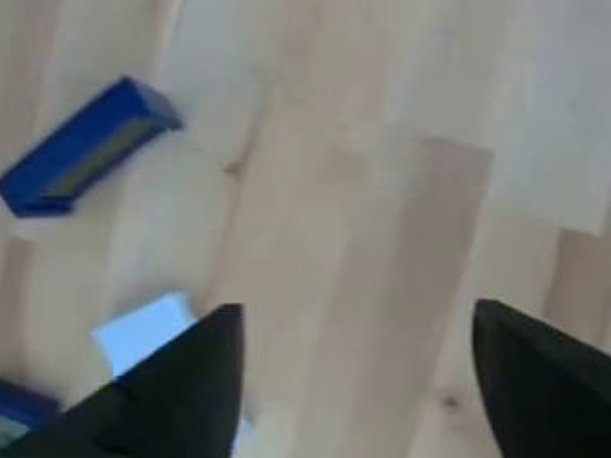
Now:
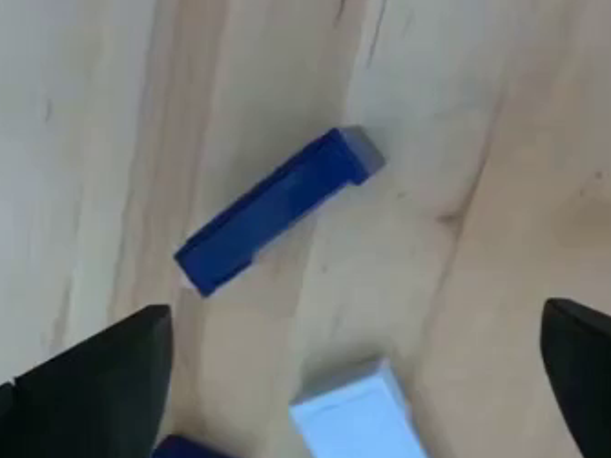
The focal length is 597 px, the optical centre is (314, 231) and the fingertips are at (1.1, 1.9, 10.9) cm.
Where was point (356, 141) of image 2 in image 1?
[154, 100]
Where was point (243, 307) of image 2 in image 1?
[65, 250]
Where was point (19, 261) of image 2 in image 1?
out of view
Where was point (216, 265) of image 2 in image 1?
[28, 190]
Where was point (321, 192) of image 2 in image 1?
[125, 143]
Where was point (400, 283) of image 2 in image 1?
[195, 226]
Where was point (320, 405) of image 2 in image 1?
[120, 327]
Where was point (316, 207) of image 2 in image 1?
[126, 162]
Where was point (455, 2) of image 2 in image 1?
[236, 3]
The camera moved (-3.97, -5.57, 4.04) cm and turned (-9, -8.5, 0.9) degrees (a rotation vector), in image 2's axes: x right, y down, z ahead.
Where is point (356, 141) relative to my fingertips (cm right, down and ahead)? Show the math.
Match in image 1: (154, 100)
Lens distortion: small
With the camera's turn undone = (154, 100) rotated by (9, 8.5, -0.9) degrees = (238, 5)
Parallax in y = 5 − 141 = -136 px
Pixels from centre = 5 − 231 = -226 px
Depth = (focal length × move down − pixels from centre × move ahead) / parallax = (597 × (-5.57) − (-226) × 4.04) / (-136) = (-3325.29 − (-913.04)) / (-136) = -2412.25 / (-136) = 17.7 cm
Right of the camera = (x − centre x) × depth / focal length = (356 − 314) × 17.7 / 597 = 1.2 cm
Down from the camera = (y − centre y) × depth / focal length = (141 − 231) × 17.7 / 597 = -2.7 cm
From the fingertips = (right, down, depth) − fingertips = (1.2, -2.7, 17.7) − (1.1, 1.9, 10.9) = (0.1, -4.6, 6.8) cm
Between the fingers? no
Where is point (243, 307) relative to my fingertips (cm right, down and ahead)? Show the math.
Match in image 1: (65, 250)
Lens distortion: small
With the camera's turn undone = (65, 250) rotated by (9, 8.5, -0.9) degrees = (162, 160)
Parallax in y = 160 − 307 = -147 px
Pixels from centre = 160 − 231 = -71 px
Depth = (focal length × move down − pixels from centre × move ahead) / parallax = (597 × (-5.57) − (-71) × 4.04) / (-147) = (-3325.29 − (-286.84)) / (-147) = -3038.45 / (-147) = 20.7 cm
Right of the camera = (x − centre x) × depth / focal length = (243 − 314) × 20.7 / 597 = -2.5 cm
Down from the camera = (y − centre y) × depth / focal length = (307 − 231) × 20.7 / 597 = 2.6 cm
From the fingertips = (right, down, depth) − fingertips = (-2.5, 2.6, 20.7) − (1.1, 1.9, 10.9) = (-3.6, 0.7, 9.8) cm
Between the fingers? no
